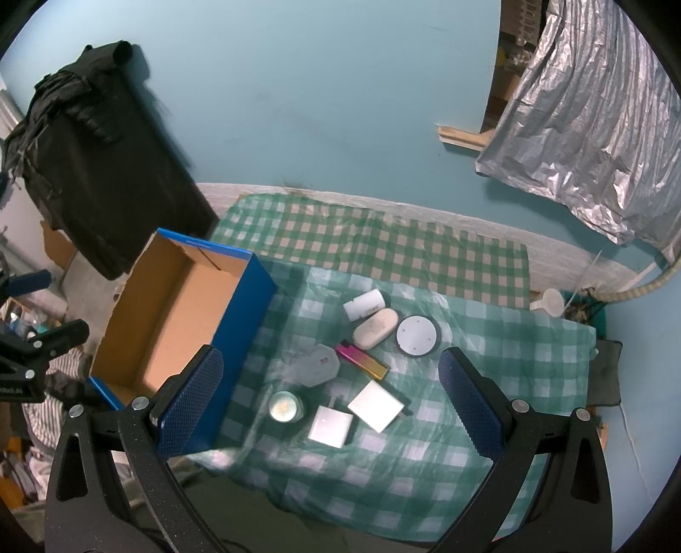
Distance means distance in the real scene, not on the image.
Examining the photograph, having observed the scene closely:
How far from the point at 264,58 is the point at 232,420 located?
0.774m

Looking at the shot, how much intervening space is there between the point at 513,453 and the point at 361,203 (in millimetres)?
891

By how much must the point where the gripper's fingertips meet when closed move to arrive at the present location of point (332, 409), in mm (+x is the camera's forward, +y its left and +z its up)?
(181, -1, -138)

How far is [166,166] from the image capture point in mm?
852

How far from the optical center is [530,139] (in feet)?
1.311

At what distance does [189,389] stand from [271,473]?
329mm

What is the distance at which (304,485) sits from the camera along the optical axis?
0.923ft

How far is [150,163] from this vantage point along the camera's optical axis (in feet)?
2.514

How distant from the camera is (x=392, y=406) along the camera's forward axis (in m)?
0.300

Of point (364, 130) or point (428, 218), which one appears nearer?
point (364, 130)

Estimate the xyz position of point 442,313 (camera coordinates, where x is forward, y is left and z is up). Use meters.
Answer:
(0.372, -0.171, -0.058)

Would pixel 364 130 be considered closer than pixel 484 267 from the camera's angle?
Yes

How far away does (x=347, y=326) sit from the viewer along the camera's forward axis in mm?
387

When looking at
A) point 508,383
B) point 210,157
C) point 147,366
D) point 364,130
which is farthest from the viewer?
point 210,157

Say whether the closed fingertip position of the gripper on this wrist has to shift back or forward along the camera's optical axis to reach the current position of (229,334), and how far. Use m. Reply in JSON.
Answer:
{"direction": "forward", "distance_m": 0.191}

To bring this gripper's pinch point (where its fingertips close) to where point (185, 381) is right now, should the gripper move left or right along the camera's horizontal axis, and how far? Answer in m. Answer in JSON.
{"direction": "left", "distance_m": 0.052}

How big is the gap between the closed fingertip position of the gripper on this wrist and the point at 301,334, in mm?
270

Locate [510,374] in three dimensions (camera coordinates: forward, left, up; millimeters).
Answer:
(309, -273, -150)

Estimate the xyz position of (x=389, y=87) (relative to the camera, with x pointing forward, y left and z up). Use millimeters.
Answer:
(483, -137, 433)

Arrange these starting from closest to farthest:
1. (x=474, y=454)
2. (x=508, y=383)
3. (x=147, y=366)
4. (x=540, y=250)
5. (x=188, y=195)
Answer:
(x=474, y=454) < (x=508, y=383) < (x=147, y=366) < (x=540, y=250) < (x=188, y=195)

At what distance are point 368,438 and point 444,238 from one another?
682mm

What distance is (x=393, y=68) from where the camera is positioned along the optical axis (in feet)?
1.421

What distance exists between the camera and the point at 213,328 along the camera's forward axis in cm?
40.9

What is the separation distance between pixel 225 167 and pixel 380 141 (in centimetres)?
61.3

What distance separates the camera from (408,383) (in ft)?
1.101

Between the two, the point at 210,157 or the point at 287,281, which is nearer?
the point at 287,281

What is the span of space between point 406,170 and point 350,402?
0.640 m
